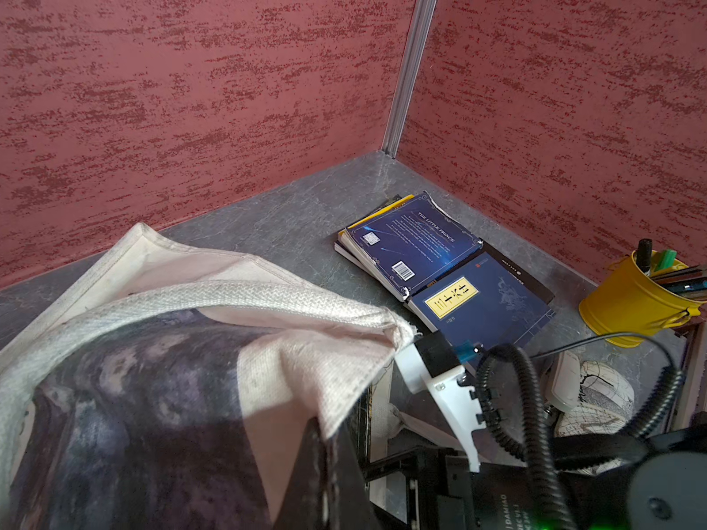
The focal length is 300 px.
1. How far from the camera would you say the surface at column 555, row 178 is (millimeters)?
662mm
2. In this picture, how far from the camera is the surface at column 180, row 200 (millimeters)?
526mm
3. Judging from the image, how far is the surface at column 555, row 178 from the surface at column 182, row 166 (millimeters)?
734mm
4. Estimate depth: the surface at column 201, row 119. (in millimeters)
471mm
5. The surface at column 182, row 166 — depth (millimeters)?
491mm
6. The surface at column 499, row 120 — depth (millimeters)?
688mm
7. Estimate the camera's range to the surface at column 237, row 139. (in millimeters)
538mm
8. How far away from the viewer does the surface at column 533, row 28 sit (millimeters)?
589mm
